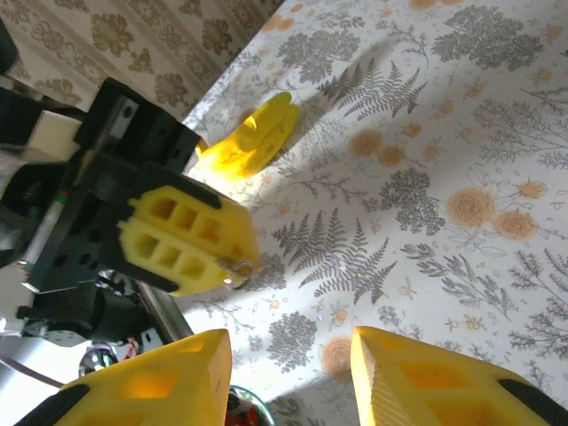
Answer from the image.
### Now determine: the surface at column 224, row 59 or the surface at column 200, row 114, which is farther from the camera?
the surface at column 224, row 59

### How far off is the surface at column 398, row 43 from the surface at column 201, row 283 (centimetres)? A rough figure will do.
45 cm

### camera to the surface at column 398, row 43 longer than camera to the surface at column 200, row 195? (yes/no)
yes

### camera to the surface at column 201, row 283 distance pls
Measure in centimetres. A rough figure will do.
16 cm

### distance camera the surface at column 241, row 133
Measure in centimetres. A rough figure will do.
46 cm

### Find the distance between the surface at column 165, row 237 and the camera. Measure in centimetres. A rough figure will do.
16 cm

